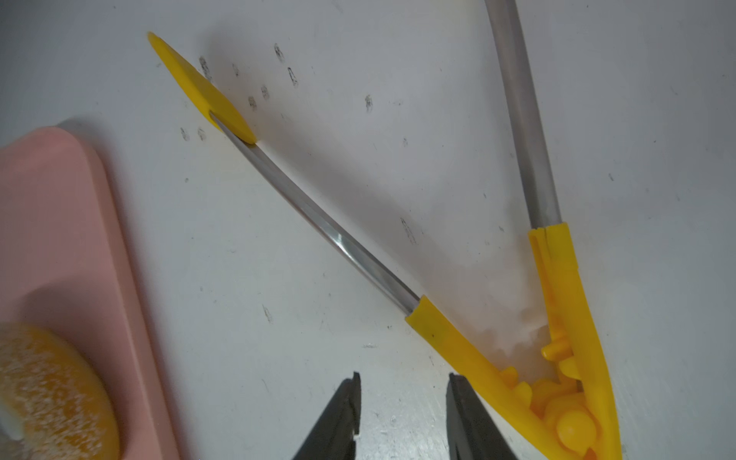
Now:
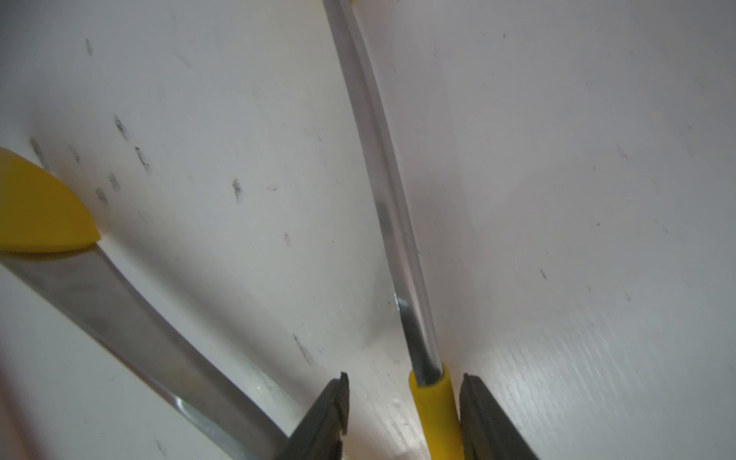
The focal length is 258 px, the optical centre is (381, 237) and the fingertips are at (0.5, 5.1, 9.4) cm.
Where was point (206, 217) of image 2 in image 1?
[338, 122]
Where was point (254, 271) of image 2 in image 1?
[374, 166]
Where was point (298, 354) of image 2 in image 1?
[404, 237]
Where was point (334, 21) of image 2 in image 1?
out of view
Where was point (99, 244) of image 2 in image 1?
[257, 145]
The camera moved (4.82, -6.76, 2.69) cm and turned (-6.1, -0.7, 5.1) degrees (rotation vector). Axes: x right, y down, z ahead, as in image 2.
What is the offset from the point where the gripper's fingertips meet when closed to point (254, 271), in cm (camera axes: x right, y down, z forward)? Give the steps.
Same point in image 1: (374, 166)
Lens distortion: small
Corrected for the turn = (374, 166) rotated by (6.1, 0.7, -5.1) degrees = (369, 136)
Disparity in y = 136 − 271 = -135 px
Pixels from centre = 136 − 237 = -101 px
Depth = (focal length × move down − pixels from centre × move ahead) ÷ disparity = (258 × (-6.76) − (-101) × 2.69) ÷ (-135) = (-1744.08 − (-271.69)) ÷ (-135) = -1472.39 ÷ (-135) = 10.9 cm
Right of the camera = (x − centre x) × depth ÷ focal length = (254 − 381) × 10.9 ÷ 258 = -5.4 cm
Down from the camera = (y − centre y) × depth ÷ focal length = (271 − 237) × 10.9 ÷ 258 = 1.4 cm
From the fingertips = (right, down, depth) − fingertips = (-5.4, 1.4, 10.9) − (0.5, 5.1, 9.4) = (-5.9, -3.7, 1.5) cm
Would the fingertips close on that exact spot? no
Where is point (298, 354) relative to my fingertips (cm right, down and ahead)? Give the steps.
Same point in image 1: (404, 237)
Lens distortion: small
Corrected for the turn = (404, 237) rotated by (6.1, 0.7, -5.1) degrees = (406, 207)
Disparity in y = 207 − 354 = -147 px
Pixels from centre = 207 − 237 = -30 px
Depth = (focal length × move down − pixels from centre × move ahead) ÷ disparity = (258 × (-6.76) − (-30) × 2.69) ÷ (-147) = (-1744.08 − (-80.7)) ÷ (-147) = -1663.38 ÷ (-147) = 11.3 cm
Right of the camera ≈ -3.7 cm
Down from the camera ≈ 4.8 cm
From the fingertips = (right, down, depth) − fingertips = (-3.7, 4.8, 11.3) − (0.5, 5.1, 9.4) = (-4.2, -0.3, 1.9) cm
Would the fingertips close on that exact spot? no
